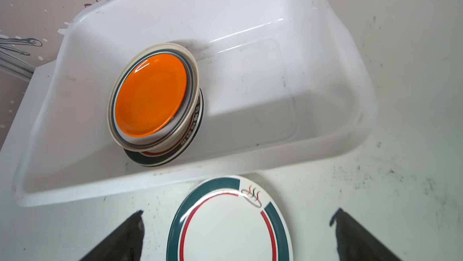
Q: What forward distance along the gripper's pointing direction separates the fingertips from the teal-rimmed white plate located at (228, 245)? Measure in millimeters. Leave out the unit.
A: 101
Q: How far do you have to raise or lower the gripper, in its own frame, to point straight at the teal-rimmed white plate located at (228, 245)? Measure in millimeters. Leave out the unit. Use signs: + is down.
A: 192
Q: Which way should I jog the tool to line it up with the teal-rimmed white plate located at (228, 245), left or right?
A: left
